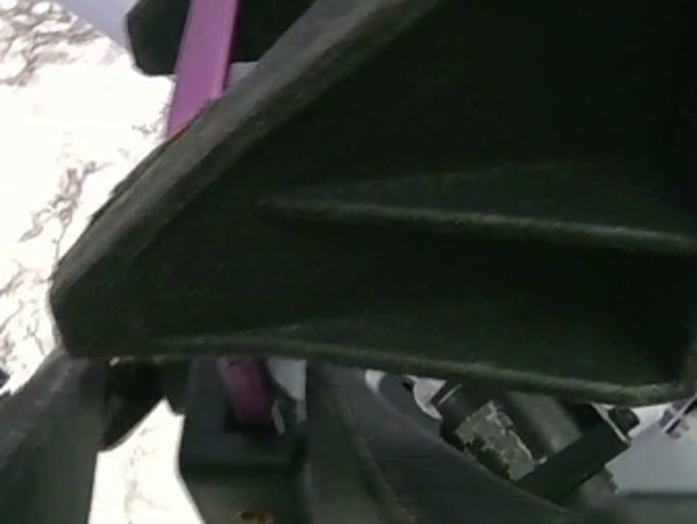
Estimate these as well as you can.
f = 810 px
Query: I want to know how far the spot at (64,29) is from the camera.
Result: 24 in
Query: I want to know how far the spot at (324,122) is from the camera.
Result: 3 in
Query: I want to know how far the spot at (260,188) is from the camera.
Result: 4 in
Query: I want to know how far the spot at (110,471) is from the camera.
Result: 15 in
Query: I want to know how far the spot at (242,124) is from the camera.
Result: 3 in
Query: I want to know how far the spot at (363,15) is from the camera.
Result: 3 in
